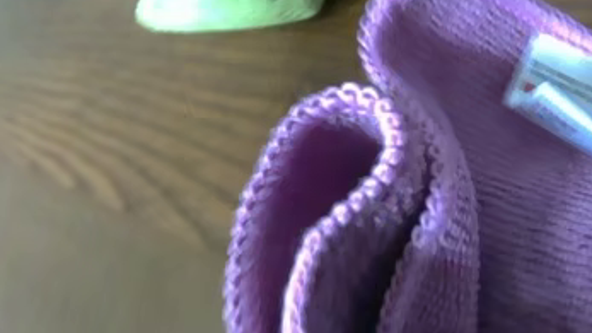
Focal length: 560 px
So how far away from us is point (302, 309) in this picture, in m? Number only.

0.081

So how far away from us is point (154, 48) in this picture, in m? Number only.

0.331

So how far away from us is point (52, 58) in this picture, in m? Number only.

0.432

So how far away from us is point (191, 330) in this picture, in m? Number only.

0.224

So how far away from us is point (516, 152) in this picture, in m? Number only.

0.125

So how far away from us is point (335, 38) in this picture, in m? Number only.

0.229

